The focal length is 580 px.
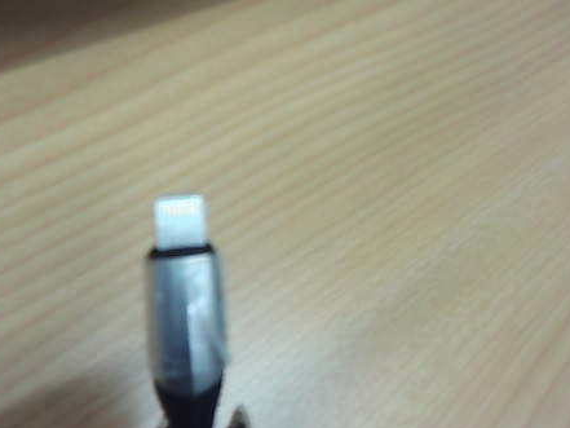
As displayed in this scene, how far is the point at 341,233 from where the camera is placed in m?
0.166

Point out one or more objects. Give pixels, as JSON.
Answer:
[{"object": "charging cable", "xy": [185, 320]}]

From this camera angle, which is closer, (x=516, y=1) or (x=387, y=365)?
(x=387, y=365)

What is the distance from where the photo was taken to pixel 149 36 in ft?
0.479

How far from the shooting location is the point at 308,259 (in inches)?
6.22

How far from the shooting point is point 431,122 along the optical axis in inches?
7.70

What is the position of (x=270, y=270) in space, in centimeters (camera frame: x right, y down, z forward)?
(-0.4, 1.5, 15.1)

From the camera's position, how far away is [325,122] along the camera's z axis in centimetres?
17.1

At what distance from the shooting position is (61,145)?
0.129 metres

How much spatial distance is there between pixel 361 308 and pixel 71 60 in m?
0.098

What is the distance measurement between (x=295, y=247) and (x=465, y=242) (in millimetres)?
66

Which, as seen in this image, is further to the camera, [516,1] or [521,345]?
[516,1]

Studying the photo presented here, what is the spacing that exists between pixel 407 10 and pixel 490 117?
0.158 ft

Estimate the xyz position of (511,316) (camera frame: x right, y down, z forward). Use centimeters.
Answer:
(7.4, 3.3, 19.6)

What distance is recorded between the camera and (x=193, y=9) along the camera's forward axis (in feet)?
0.507

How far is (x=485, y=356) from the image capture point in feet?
0.609

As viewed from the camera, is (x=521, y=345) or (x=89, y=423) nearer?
(x=89, y=423)

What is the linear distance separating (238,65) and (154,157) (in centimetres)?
3.8
